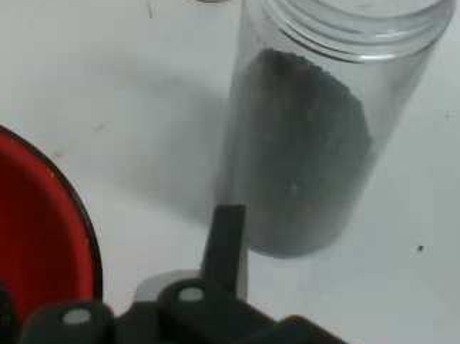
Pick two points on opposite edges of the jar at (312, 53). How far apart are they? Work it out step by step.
Real size ~ 5.8 cm
Edge pixels: (239, 29), (414, 87)
Apparent size = sqrt((414 - 239)**2 + (87 - 29)**2) = 184 px
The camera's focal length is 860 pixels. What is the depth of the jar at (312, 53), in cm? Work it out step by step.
Depth = focal length * real size / apparent size = 860 * 5.8 / 184 = 27.1 cm
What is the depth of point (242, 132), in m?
0.31
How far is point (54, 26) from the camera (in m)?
0.42
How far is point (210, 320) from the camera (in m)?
0.13
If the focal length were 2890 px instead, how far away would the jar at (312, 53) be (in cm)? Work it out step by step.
Depth = focal length * real size / apparent size = 2890 * 5.8 / 184 = 91.1 cm
